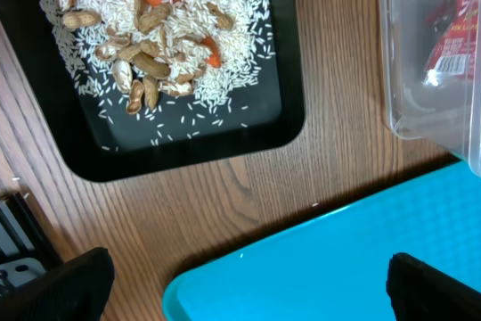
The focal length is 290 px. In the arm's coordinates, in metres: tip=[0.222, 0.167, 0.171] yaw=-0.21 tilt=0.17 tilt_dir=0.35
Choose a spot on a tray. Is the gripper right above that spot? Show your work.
Tray: pixel (102, 146)
Where the gripper would land: (222, 128)
Gap right in the picture ≈ -0.105 m
Gap up in the picture ≈ -0.014 m
Picture right, in the arm's axes = (cos(yaw), sin(yaw)) = (cos(-0.21), sin(-0.21)) = (0.978, -0.208)
Picture up, in the arm's axes = (-sin(yaw), cos(yaw)) = (0.208, 0.978)
Move = gap right × picture right + gap up × picture up = -0.105 × (0.978, -0.208) + (-0.014) × (0.208, 0.978) = (-0.106, 0.008) m
Goal = tip + move = (0.222, 0.167) + (-0.106, 0.008) = (0.116, 0.175) m
Distance to move = √((-0.106)² + 0.008²) = 0.106 m
Lined up (within 0.02 m)? 0.106 ≥ 0.02, so no
